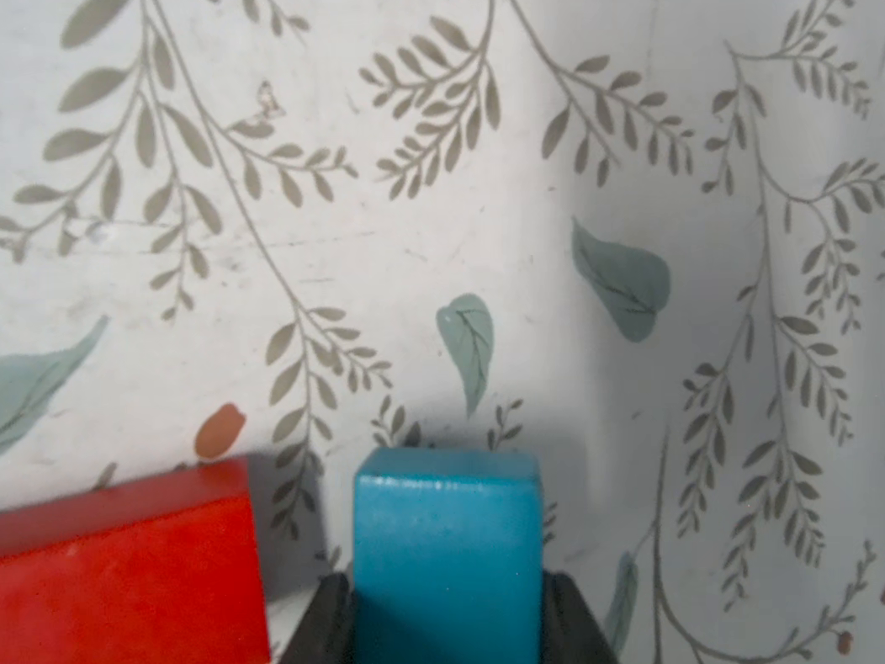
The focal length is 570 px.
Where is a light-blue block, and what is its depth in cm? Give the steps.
Pixel: (445, 511)
Edge pixels: (356, 622), (539, 624)
Span in the image = √((539 − 356)² + (624 − 622)²) = 183 px
Physical span ≈ 2.7 cm
Depth = focal length × physical span ÷ span in the image = 570 × 2.7 ÷ 183 = 8.4 cm
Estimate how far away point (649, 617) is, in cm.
14.5
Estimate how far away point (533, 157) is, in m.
0.114
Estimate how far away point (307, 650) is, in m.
0.076
